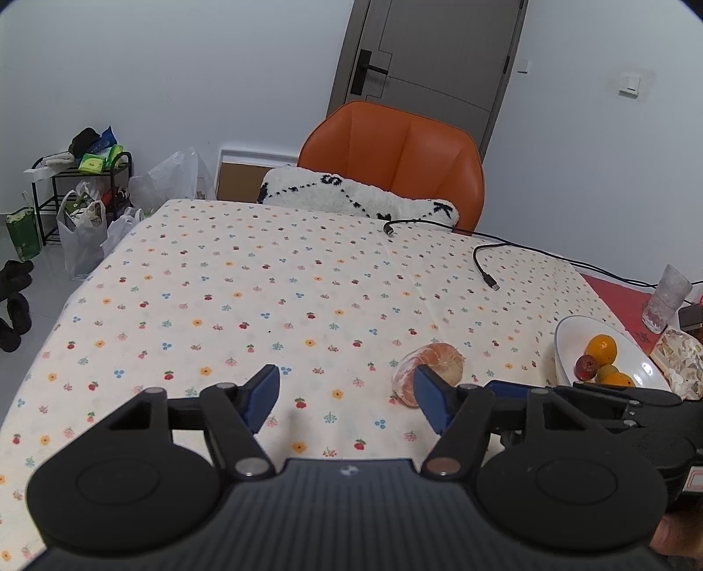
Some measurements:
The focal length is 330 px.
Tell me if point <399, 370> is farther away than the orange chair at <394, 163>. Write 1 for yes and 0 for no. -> 0
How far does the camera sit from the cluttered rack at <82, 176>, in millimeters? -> 1139 mm.
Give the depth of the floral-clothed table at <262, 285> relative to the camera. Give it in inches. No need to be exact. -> 11 in.
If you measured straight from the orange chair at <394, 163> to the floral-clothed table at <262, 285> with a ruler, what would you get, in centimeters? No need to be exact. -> 66 cm.
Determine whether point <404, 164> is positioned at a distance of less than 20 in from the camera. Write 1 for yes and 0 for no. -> 0
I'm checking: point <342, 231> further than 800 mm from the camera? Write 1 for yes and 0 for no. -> 0
